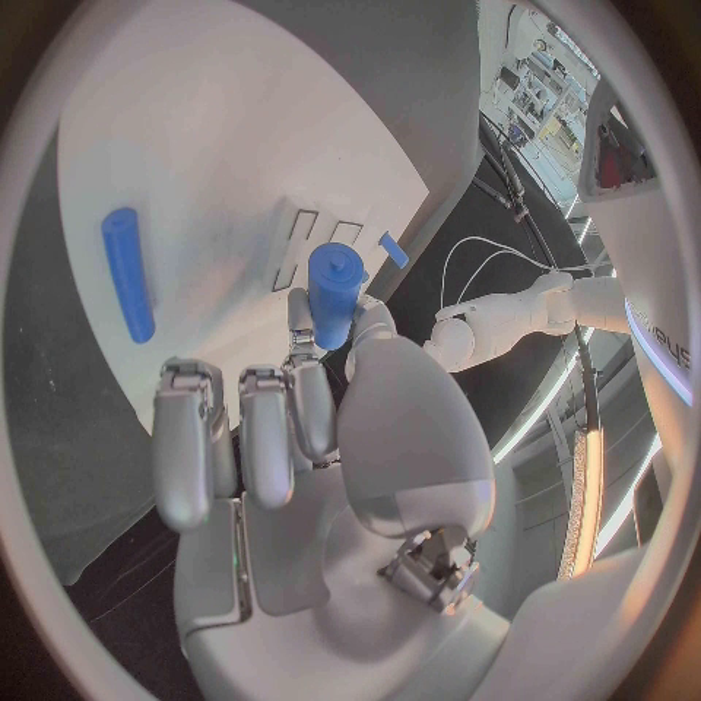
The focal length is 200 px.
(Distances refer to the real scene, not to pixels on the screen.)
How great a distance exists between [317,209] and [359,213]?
0.063m

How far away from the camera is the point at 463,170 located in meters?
0.333

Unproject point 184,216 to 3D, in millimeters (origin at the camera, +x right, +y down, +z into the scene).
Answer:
(-71, -47, 63)

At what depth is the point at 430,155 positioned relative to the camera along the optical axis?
191mm

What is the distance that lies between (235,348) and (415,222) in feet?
1.153

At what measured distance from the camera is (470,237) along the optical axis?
55.9cm

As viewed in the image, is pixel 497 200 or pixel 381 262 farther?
pixel 497 200

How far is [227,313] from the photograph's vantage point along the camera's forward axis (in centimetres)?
12.8

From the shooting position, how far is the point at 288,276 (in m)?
0.150

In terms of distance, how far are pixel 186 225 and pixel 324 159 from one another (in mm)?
87

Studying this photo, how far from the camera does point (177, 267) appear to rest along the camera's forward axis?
0.075 metres

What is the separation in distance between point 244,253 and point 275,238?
0.074ft

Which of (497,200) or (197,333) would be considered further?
(497,200)

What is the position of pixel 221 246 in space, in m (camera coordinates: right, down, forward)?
(-0.067, -0.045, 0.090)

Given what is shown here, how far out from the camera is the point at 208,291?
10.1 cm

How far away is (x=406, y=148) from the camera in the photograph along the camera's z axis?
151 millimetres

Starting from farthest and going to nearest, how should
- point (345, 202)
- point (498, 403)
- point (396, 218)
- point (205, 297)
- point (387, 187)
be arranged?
point (498, 403) → point (396, 218) → point (387, 187) → point (345, 202) → point (205, 297)

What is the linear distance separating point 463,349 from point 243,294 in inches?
14.17

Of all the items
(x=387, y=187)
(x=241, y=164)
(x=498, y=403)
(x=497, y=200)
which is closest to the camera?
(x=241, y=164)

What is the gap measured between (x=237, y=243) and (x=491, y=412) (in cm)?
122.8

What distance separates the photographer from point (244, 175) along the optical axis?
7.4 centimetres

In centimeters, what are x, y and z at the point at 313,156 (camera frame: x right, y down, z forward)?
(-1.8, -9.2, 9.5)

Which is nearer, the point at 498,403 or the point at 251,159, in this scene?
the point at 251,159
